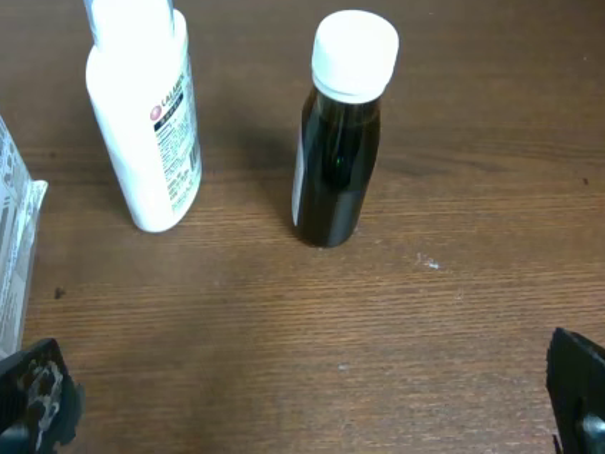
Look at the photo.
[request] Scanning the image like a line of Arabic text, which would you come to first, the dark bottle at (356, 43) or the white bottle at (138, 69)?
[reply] the dark bottle
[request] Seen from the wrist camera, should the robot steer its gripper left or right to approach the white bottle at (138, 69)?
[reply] left
